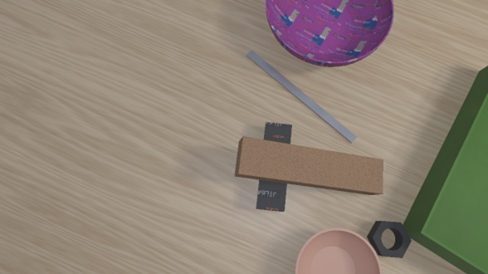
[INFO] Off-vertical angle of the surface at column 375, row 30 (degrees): 41°
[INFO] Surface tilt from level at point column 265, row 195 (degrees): 0°
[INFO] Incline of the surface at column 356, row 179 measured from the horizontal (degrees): 13°
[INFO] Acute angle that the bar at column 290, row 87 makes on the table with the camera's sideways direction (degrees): 43°
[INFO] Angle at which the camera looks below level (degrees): 75°
